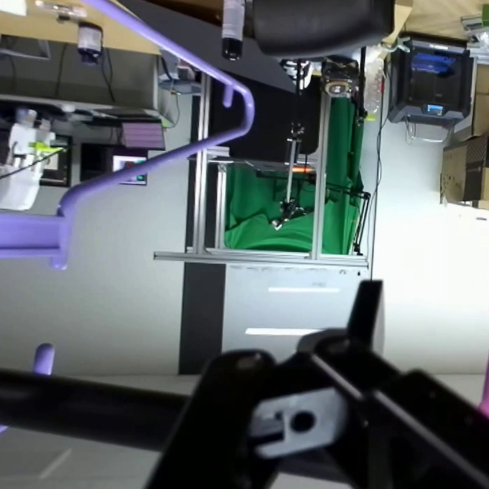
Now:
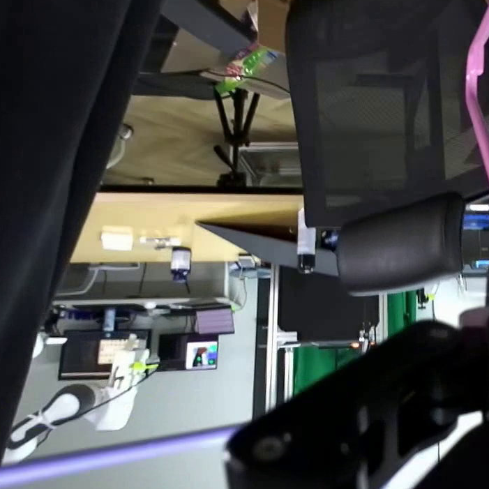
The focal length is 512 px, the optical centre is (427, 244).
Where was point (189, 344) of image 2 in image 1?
[115, 157]
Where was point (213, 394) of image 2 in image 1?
[142, 212]
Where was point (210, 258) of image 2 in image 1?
[126, 46]
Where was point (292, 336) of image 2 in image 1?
[224, 151]
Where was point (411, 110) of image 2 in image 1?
out of view
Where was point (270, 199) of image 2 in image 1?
out of view
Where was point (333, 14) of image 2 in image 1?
out of view
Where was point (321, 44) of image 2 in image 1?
out of view
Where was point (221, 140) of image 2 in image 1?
out of view
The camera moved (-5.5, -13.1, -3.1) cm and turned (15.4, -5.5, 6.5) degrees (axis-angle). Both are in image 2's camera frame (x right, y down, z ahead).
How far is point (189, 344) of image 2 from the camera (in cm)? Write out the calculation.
In image 1: (115, 157)
Lens distortion: small
Corrected for the turn = (115, 157) rotated by (-15.4, 5.5, -6.5) degrees = (179, 328)
Shift in y = 328 - 344 = -16 px
Pixels from centre = 328 - 244 = 84 px
Depth = (focal length * move down - pixels from centre * move ahead) / shift = (512 * (-13.1) - 84 * (-3.1)) / (-16) = (-6707.2 - (-260.4)) / (-16) = -6446.8 / (-16) = 402.9 cm
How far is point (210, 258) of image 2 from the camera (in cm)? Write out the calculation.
In image 1: (126, 46)
Lens distortion: small
Corrected for the turn = (126, 46) rotated by (-15.4, 5.5, -6.5) degrees = (192, 226)
Shift in y = 226 - 258 = -32 px
Pixels from centre = 226 - 244 = -18 px
Depth = (focal length * move down - pixels from centre * move ahead) / shift = (512 * (-13.1) - (-18) * (-3.1)) / (-32) = (-6707.2 - 55.8) / (-32) = -6763 / (-32) = 211.3 cm
